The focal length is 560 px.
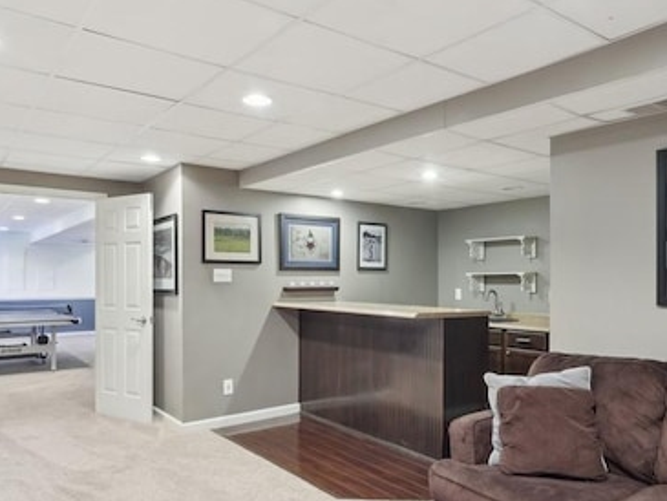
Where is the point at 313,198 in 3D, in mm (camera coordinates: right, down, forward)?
(-194, -533, 5893)

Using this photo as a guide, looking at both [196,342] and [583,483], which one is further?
[196,342]

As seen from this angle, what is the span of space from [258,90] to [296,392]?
3.42m

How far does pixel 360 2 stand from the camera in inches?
83.0

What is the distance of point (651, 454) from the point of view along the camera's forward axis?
2301 millimetres

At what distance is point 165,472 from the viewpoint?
3818 mm

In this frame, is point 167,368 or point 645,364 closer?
point 645,364

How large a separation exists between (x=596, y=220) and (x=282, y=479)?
8.47ft

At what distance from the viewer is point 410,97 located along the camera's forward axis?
317cm

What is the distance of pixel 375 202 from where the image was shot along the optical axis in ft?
20.7

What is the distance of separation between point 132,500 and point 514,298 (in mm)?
4281

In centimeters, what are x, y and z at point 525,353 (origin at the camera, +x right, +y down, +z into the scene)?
(176, 95, 497)

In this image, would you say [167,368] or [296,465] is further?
[167,368]

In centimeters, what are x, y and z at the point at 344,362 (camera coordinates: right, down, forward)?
(11, 101, 496)

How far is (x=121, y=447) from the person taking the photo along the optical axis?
4.41m

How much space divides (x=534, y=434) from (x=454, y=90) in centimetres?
181

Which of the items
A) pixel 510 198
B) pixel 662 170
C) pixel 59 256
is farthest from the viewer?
pixel 59 256

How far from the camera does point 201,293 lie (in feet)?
16.7

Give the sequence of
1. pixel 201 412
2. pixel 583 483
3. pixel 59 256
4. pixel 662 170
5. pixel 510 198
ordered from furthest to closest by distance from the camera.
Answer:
pixel 59 256, pixel 510 198, pixel 201 412, pixel 662 170, pixel 583 483

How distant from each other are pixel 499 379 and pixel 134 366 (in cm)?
362

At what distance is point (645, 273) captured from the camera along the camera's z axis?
9.87ft

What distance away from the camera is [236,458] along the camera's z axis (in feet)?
13.5

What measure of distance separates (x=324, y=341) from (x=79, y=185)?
2.79 meters
